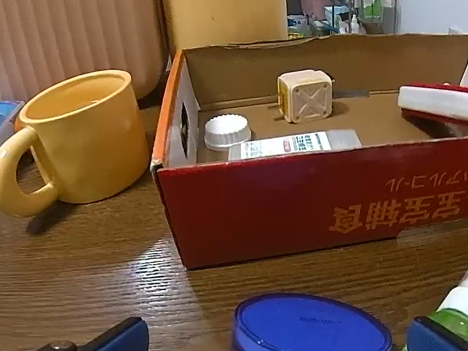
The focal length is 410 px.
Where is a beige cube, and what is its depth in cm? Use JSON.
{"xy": [305, 98], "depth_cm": 35.1}
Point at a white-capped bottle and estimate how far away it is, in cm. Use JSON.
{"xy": [226, 130], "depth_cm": 32.9}
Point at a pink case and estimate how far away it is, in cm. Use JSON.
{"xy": [31, 5], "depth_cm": 31.7}
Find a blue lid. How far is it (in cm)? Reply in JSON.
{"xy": [311, 339], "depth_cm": 15.1}
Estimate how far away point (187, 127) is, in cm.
31.2
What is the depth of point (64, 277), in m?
0.233
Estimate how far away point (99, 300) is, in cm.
21.8
